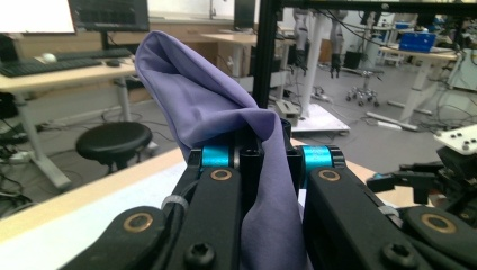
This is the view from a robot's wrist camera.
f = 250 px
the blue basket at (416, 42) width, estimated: 156 millimetres
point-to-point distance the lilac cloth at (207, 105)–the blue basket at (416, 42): 2830 millimetres
